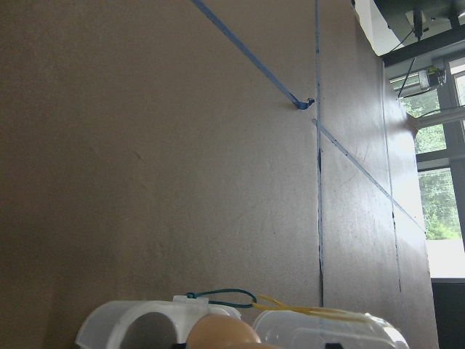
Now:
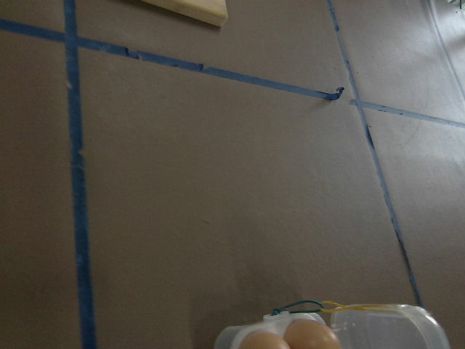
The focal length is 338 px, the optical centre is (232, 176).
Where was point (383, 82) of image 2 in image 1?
[339, 120]
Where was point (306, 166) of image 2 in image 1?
[262, 156]
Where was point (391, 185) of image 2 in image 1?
[325, 214]
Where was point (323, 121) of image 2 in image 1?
[287, 122]
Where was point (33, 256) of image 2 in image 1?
out of view
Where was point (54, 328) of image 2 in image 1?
out of view
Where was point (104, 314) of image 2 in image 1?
out of view
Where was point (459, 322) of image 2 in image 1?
out of view
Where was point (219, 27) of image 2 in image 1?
out of view
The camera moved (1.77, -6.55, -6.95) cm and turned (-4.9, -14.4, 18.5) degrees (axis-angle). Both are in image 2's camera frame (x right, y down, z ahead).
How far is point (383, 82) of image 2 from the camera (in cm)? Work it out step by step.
In image 1: (339, 120)
Lens distortion: small
Corrected for the turn = (339, 120) rotated by (4.9, 14.4, -18.5) degrees = (412, 31)
Parallax in y = 31 - 82 = -51 px
Pixels from centre = 31 - 176 = -145 px
Depth = (focal length · move down - pixels from centre · move ahead) / parallax = (338 · (-6.55) - (-145) · (-6.95)) / (-51) = (-2213.9 - 1007.75) / (-51) = -3221.65 / (-51) = 63.2 cm
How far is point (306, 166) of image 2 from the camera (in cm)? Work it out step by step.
In image 1: (262, 156)
Lens distortion: small
Corrected for the turn = (262, 156) rotated by (4.9, 14.4, -18.5) degrees = (337, 102)
Parallax in y = 102 - 166 = -64 px
Pixels from centre = 102 - 176 = -74 px
Depth = (focal length · move down - pixels from centre · move ahead) / parallax = (338 · (-6.55) - (-74) · (-6.95)) / (-64) = (-2213.9 - 514.3) / (-64) = -2728.2 / (-64) = 42.6 cm
